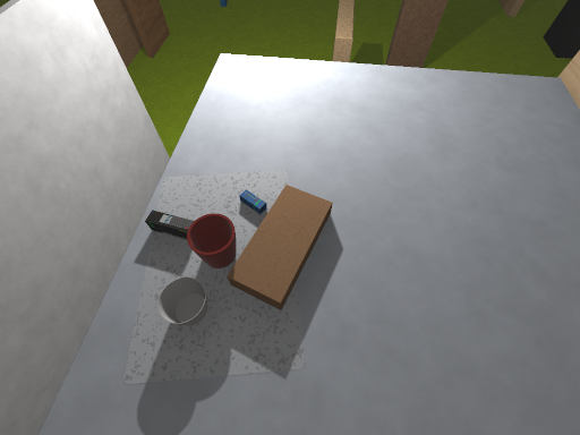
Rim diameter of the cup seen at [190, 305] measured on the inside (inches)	2.6
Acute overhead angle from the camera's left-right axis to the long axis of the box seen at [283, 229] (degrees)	64
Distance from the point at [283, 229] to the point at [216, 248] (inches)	4.9
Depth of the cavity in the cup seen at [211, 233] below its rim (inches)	2.6
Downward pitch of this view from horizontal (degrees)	57
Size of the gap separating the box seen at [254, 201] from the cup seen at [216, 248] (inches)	2.9
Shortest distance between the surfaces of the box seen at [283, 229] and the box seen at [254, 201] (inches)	0.8
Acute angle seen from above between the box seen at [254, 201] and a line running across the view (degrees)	39
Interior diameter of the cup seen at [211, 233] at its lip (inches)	2.6
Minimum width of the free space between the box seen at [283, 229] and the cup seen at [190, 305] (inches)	1.5
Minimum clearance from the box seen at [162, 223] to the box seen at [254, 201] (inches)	3.9
